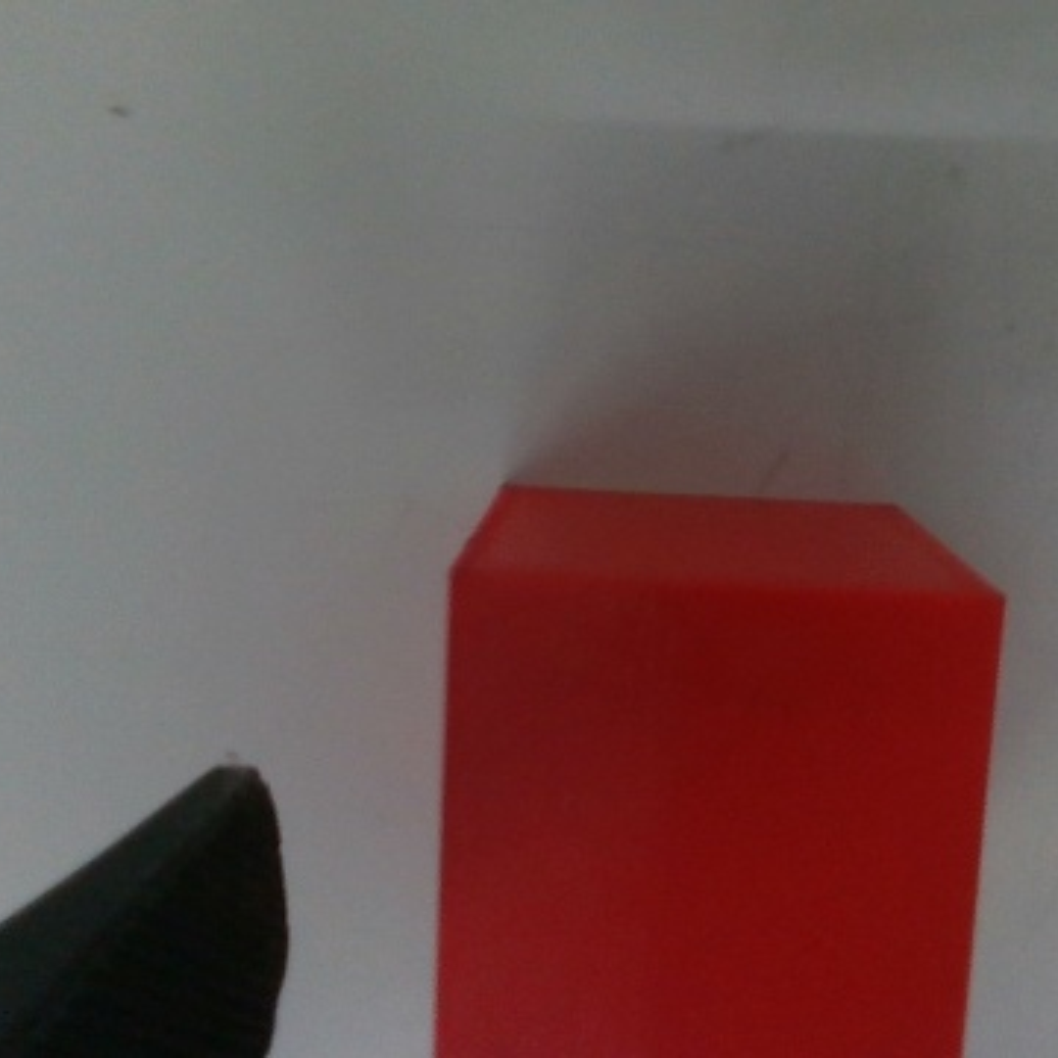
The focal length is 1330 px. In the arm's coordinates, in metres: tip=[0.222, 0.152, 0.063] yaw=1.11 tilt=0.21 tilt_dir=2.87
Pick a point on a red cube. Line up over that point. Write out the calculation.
Red cube: at (718, 780)
Going straight down, the gripper lands at: (685, 870)
Error right in the picture ≈ 0.003 m
Error up in the picture ≈ 0.008 m
Picture right, in the arm's axes = (cos(yaw), sin(yaw)) = (cos(1.11), sin(1.11)) = (0.445, 0.896)
Picture up, in the arm's axes = (-sin(yaw), cos(yaw)) = (-0.896, 0.445)
Move = error right × picture right + error up × picture up = 0.003 × (0.445, 0.896) + 0.008 × (-0.896, 0.445) = (-0.006, 0.006) m
Goal = tip + move = (0.222, 0.152) + (-0.006, 0.006) = (0.216, 0.158) m
Length of the move = √((-0.006)² + 0.006²) = 0.008 m
Lined up before the move (within 0.02 m)? 0.008 < 0.02, so yes
